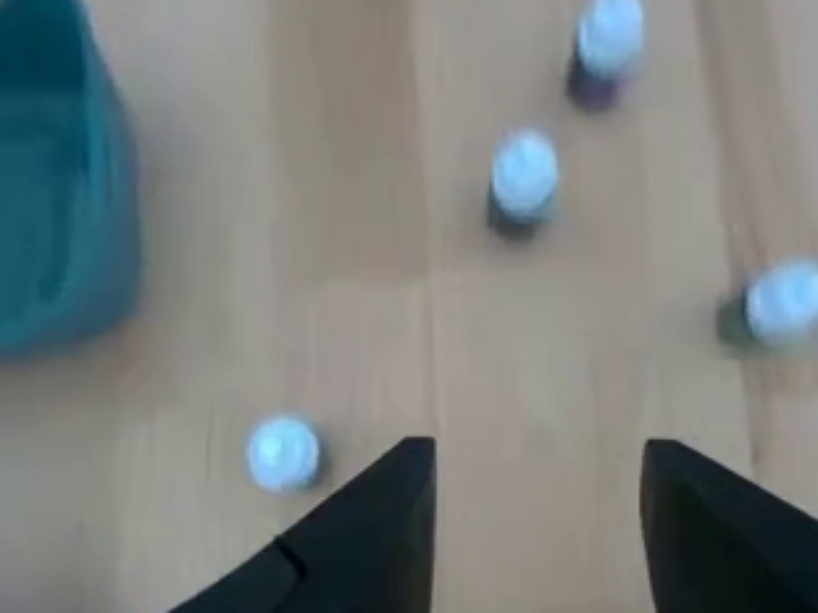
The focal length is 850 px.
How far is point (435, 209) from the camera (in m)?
0.267
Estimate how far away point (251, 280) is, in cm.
26.1
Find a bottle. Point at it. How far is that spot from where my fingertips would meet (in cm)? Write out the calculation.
Where the fingertips would meet: pixel (536, 475), depth ≈ 11.0 cm
Bottle: pixel (611, 24), depth ≈ 23.5 cm
Ahead = object depth - fingertip depth = 23.5 - 11.0 = 12.5 cm
Right of the fingertips ≈ 3.2 cm
Down from the fingertips ≈ -10.3 cm
Total distance = sqrt(ahead^2 + right^2 + down^2) = sqrt(12.5^2 + 3.2^2 + (-10.3)^2) = 16.5 cm
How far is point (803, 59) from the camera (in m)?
0.281
